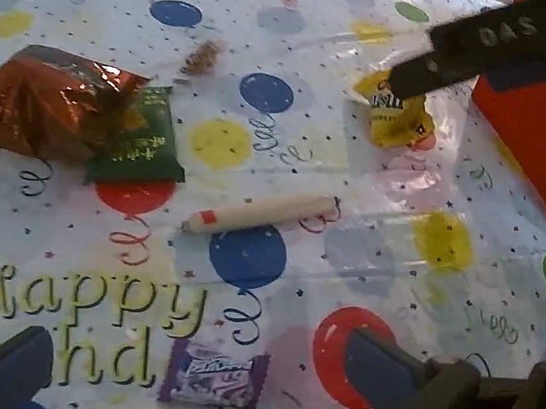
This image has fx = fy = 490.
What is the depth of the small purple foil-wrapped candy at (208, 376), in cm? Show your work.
True size ≈ 3.8 cm
Edge pixels: (167, 367), (261, 388)
Size in the image = √((261 - 167)² + (388 - 367)²) = 96 px
Distance = focal length · true size / size in the image = 490 · 3.8 / 96 = 19.4 cm
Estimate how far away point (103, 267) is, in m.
0.220
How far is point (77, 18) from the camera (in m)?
0.370
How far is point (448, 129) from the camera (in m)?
0.320
